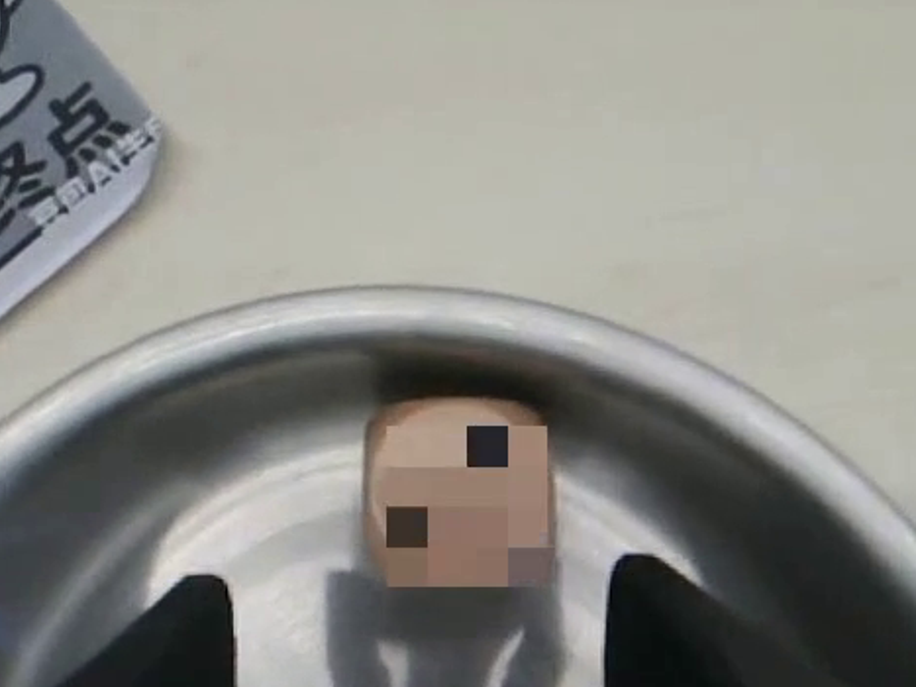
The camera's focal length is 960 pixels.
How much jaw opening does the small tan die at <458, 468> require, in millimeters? 29 mm
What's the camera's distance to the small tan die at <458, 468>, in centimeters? 14.8 cm
